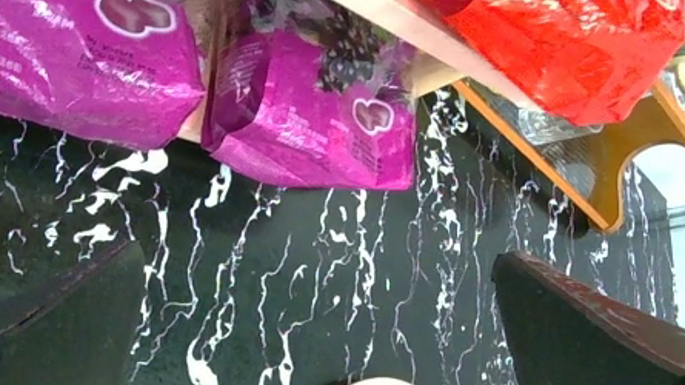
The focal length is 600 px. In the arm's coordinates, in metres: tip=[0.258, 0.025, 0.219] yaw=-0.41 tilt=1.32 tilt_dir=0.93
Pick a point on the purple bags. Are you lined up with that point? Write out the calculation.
Purple bags: pixel (36, 3)
Spot straight below the gripper: (35, 328)
Offset right in the picture ≈ -0.051 m
Offset up in the picture ≈ 0.115 m
Picture right, in the arm's axes = (cos(yaw), sin(yaw)) = (cos(-0.41), sin(-0.41)) = (0.917, -0.399)
Picture up, in the arm's axes = (-sin(yaw), cos(yaw)) = (0.399, 0.917)
Move = offset right * picture right + offset up * picture up = -0.051 * (0.917, -0.399) + 0.115 * (0.399, 0.917) = (-0.001, 0.126) m
New position = tip + move = (0.258, 0.025) + (-0.001, 0.126) = (0.257, 0.151) m
Distance to move = sqrt((-0.001)^2 + 0.126^2) = 0.126 m
Lined up (within 0.02 m)? 0.126 >= 0.02, so no
